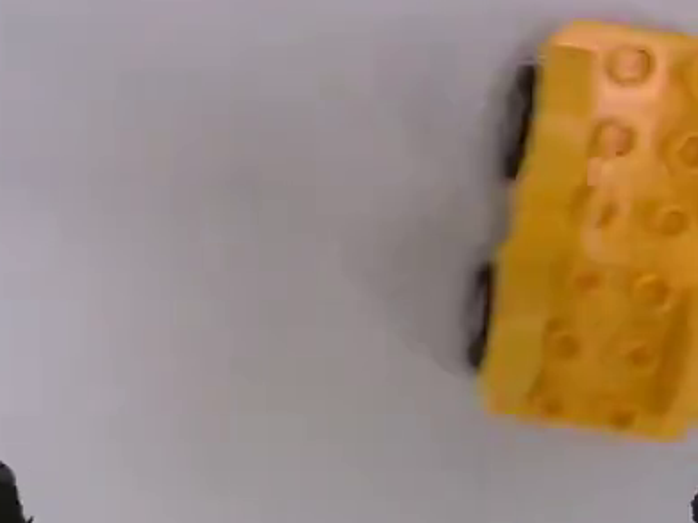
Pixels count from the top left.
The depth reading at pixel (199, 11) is 183 mm.
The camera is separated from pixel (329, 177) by 191 mm.
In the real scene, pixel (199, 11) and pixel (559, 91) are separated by 96 mm, point to point.
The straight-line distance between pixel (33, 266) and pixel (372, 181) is 104 mm.
